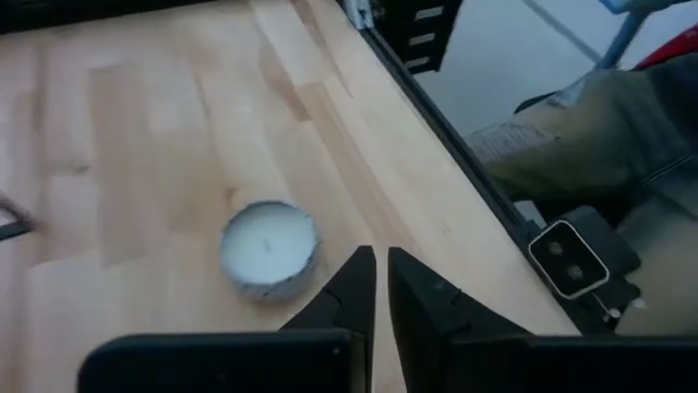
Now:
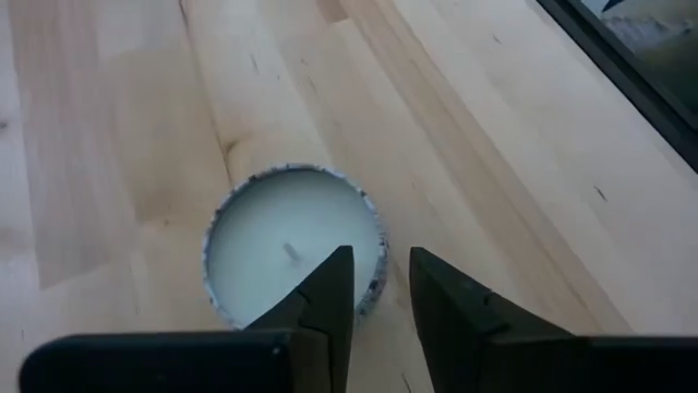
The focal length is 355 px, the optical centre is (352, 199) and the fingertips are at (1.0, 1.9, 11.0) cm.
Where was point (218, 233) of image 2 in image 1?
[229, 232]
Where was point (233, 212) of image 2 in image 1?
[238, 222]
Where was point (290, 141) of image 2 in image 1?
[269, 190]
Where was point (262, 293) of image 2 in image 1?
[255, 265]
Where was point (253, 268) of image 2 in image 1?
[248, 251]
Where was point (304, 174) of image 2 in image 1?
[276, 205]
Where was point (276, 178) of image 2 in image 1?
[261, 206]
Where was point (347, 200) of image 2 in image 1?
[298, 219]
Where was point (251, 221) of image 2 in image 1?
[247, 227]
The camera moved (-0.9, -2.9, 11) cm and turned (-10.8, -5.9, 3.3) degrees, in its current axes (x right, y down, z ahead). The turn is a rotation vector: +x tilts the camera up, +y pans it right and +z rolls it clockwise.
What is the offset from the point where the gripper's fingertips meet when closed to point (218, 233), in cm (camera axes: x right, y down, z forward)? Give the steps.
Match in image 1: (229, 232)
Lens distortion: small
Without the rotation = (229, 232) rotated by (10.8, 5.9, -3.3) degrees = (269, 171)
Shift in y = 171 − 233 = -62 px
Pixels from centre = 171 − 199 = -28 px
Depth = (focal length × move down − pixels from centre × move ahead) ÷ shift = (355 × (-2.9) − (-28) × 11) ÷ (-62) = (-1029.5 − (-308)) ÷ (-62) = -721.5 ÷ (-62) = 11.6 cm
Right of the camera = (x − centre x) × depth ÷ focal length = (218 − 352) × 11.6 ÷ 355 = -4.4 cm
Down from the camera = (y − centre y) × depth ÷ focal length = (233 − 199) × 11.6 ÷ 355 = 1.1 cm
Offset = (right, down, depth) − fingertips = (-4.4, 1.1, 11.6) − (1.0, 1.9, 11.0) = (-5.4, -0.8, 0.6) cm
Between the fingers? no
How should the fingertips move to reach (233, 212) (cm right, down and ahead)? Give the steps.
Match in image 1: (238, 222)
Lens distortion: small
Without the rotation = (238, 222) rotated by (10.8, 5.9, -3.3) degrees = (276, 160)
Shift in y = 160 − 212 = -52 px
Pixels from centre = 160 − 199 = -39 px
Depth = (focal length × move down − pixels from centre × move ahead) ÷ shift = (355 × (-2.9) − (-39) × 11) ÷ (-52) = (-1029.5 − (-429)) ÷ (-52) = -600.5 ÷ (-52) = 11.5 cm
Right of the camera = (x − centre x) × depth ÷ focal length = (233 − 352) × 11.5 ÷ 355 = -3.9 cm
Down from the camera = (y − centre y) × depth ÷ focal length = (212 − 199) × 11.5 ÷ 355 = 0.4 cm
Offset = (right, down, depth) − fingertips = (-3.9, 0.4, 11.5) − (1.0, 1.9, 11.0) = (-4.9, -1.5, 0.5) cm
Between the fingers? maybe
